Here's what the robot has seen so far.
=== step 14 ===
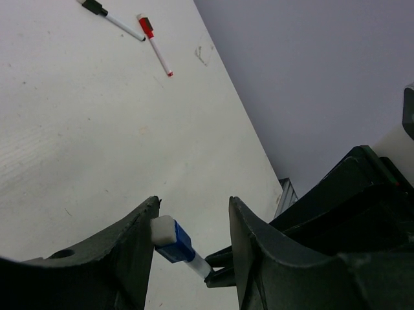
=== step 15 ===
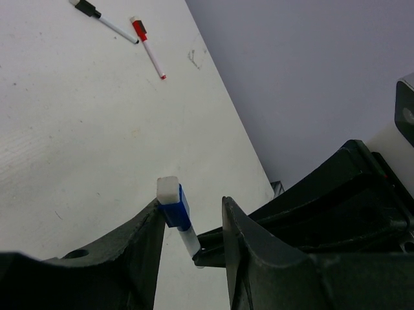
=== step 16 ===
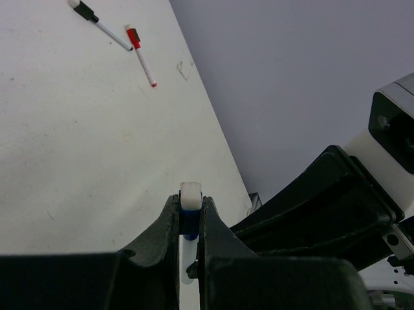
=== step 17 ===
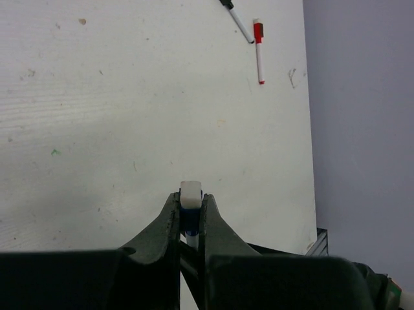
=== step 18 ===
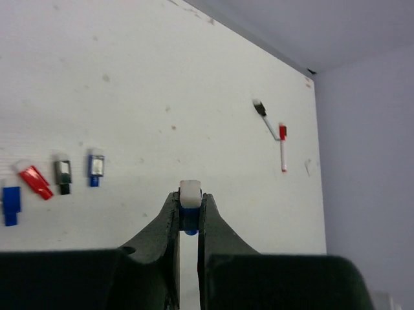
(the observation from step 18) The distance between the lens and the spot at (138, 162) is 312 mm.
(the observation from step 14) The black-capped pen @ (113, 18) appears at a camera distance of 377 mm.
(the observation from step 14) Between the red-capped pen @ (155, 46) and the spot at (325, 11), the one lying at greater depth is the spot at (325, 11).
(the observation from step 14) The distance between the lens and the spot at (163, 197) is 383 mm.
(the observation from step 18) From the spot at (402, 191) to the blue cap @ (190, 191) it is 719 mm.
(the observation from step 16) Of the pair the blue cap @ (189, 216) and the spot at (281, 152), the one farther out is the spot at (281, 152).
